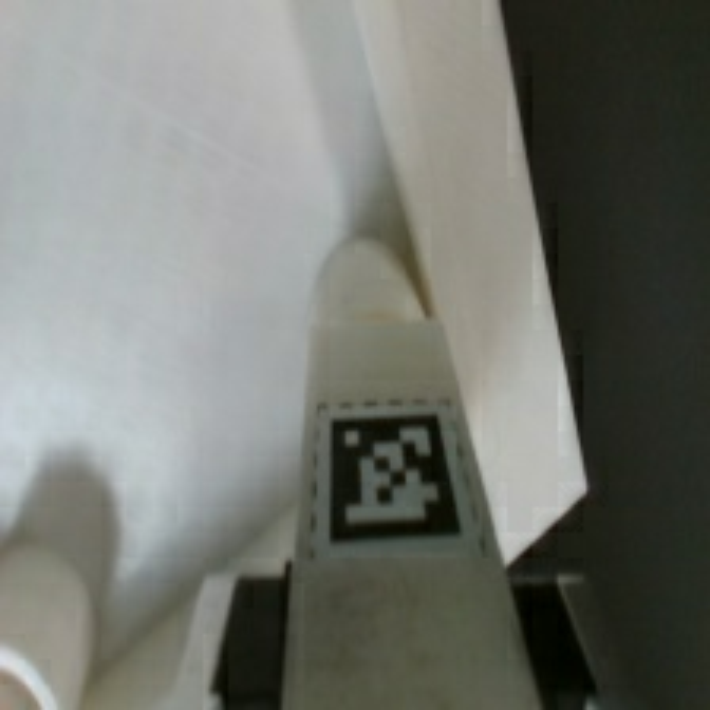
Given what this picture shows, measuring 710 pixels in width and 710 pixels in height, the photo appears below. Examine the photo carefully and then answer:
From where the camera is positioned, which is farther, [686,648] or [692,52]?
[686,648]

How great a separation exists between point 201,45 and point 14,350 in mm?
72

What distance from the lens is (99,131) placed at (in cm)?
13.0

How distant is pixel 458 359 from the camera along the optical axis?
0.416 ft

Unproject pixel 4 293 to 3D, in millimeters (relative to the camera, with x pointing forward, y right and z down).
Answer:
(136, -96, -9)

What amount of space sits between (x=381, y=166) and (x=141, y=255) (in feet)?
0.22

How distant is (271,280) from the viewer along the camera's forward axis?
143mm

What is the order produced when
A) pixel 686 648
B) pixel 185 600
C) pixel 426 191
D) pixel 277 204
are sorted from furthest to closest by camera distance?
pixel 686 648, pixel 185 600, pixel 277 204, pixel 426 191

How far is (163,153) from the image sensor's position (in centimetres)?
13.3

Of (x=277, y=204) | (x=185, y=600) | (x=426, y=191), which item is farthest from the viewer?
(x=185, y=600)

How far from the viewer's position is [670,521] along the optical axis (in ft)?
0.59

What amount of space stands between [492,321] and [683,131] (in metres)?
0.07

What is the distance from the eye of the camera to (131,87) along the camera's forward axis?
12.9cm

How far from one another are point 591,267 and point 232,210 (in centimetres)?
10.9

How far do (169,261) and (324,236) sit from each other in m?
0.04

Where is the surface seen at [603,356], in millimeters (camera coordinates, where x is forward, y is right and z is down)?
(163, 79, 1)

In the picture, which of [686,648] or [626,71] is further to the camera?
[686,648]

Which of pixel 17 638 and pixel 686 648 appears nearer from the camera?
pixel 17 638

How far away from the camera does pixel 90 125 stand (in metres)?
0.13

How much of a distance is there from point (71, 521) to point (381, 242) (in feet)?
0.34

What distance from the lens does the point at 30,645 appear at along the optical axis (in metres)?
0.13

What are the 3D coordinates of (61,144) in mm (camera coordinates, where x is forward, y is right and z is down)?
(130, -77, -30)

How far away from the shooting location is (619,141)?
0.15 meters
